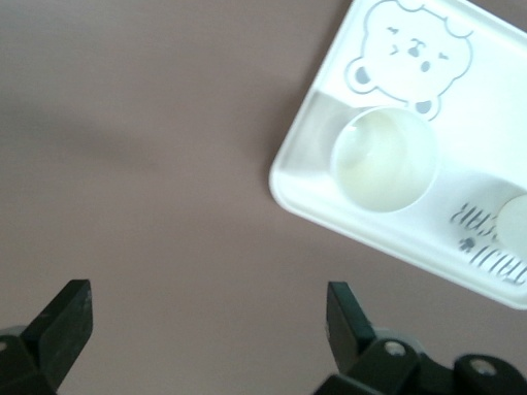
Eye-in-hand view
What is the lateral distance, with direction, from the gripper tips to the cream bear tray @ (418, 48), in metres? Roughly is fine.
Right 0.17 m.

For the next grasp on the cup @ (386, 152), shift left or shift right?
Right.

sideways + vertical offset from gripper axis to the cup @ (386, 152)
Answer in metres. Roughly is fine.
Right 0.14 m and up 0.05 m.

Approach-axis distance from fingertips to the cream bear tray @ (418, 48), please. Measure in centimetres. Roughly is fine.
About 19 cm.

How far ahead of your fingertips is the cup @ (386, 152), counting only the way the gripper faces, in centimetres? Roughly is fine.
About 19 cm.

